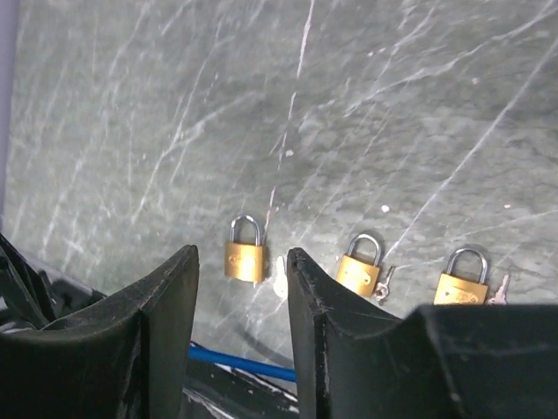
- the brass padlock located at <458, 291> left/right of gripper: Right.
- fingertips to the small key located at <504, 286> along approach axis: 7.2 centimetres.
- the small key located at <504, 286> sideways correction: 21.1 centimetres to the right.
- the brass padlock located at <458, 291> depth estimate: 32.5 centimetres.
